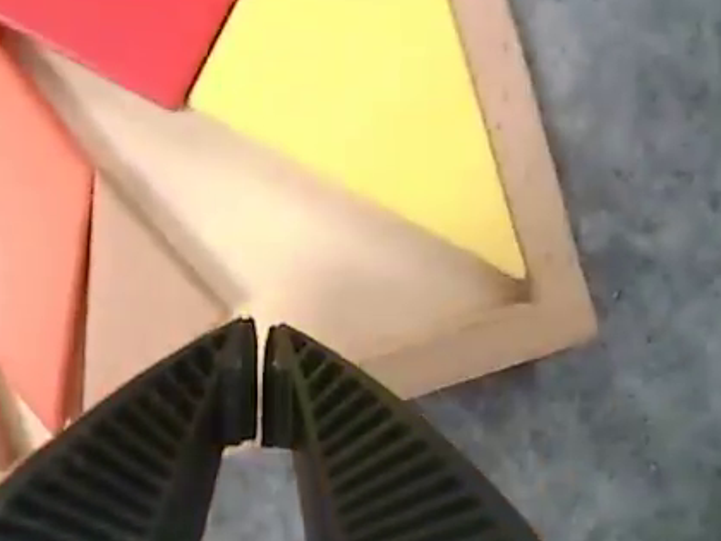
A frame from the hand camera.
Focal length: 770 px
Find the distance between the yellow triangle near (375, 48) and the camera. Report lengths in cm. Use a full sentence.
The estimated depth of the yellow triangle near (375, 48) from the camera is 13.6cm.
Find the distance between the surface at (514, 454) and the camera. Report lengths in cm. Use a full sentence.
The estimated depth of the surface at (514, 454) from the camera is 16.0cm.
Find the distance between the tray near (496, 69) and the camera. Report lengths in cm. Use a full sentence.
The estimated depth of the tray near (496, 69) from the camera is 14.3cm.
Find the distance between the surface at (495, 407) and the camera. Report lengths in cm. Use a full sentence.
The estimated depth of the surface at (495, 407) from the camera is 15.8cm.
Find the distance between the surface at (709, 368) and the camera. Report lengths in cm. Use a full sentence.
The estimated depth of the surface at (709, 368) from the camera is 16.4cm.
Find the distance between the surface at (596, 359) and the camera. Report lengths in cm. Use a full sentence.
The estimated depth of the surface at (596, 359) from the camera is 16.1cm.
